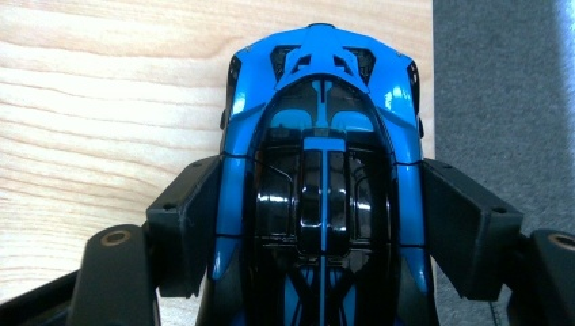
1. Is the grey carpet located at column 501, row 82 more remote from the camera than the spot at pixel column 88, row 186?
Yes.
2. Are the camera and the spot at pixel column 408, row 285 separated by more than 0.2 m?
No.
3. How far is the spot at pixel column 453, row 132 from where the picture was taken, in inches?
Approximately 31.0 in.
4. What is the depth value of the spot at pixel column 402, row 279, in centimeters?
Approximately 7.4 cm.
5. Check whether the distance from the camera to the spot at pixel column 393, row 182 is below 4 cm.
No.
